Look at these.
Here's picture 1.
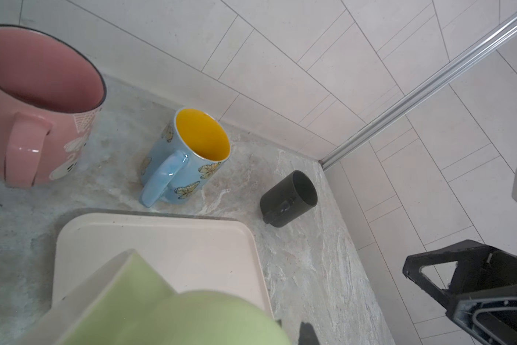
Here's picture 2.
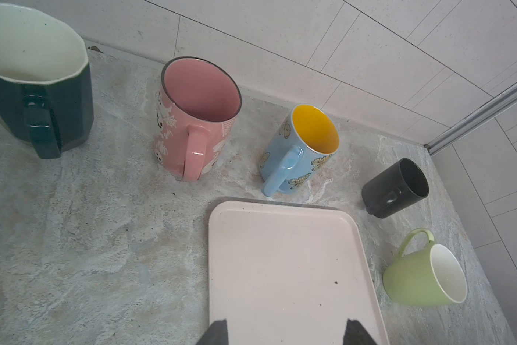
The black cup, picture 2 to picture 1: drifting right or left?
left
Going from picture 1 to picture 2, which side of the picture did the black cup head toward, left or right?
right
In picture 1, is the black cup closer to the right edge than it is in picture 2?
no
